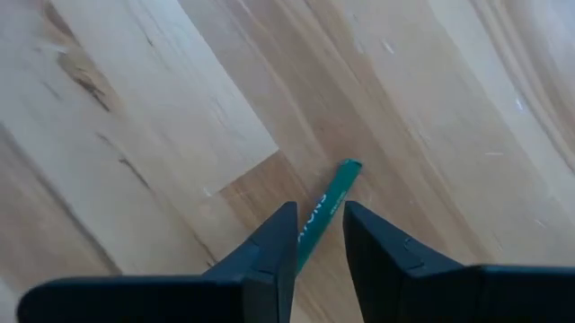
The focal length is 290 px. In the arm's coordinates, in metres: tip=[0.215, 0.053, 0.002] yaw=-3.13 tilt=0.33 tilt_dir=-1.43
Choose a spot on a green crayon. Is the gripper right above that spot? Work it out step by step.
Green crayon: pixel (325, 213)
Going straight down, the gripper lands at: (318, 204)
Gap right in the picture ~ 0.003 m
Gap up in the picture ~ -0.004 m
Picture right, in the arm's axes = (cos(yaw), sin(yaw)) = (cos(-3.13), sin(-3.13)) = (-1.000, -0.012)
Picture up, in the arm's axes = (-sin(yaw), cos(yaw)) = (0.012, -1.000)
Move = gap right * picture right + gap up * picture up = 0.003 * (-1.000, -0.012) + (-0.004) * (0.012, -1.000) = (-0.003, 0.004) m
Goal = tip + move = (0.215, 0.053) + (-0.003, 0.004) = (0.212, 0.057) m
Distance to move = sqrt((-0.003)**2 + 0.004**2) = 0.005 m
Lined up (within 0.02 m)? 0.005 < 0.02, so yes
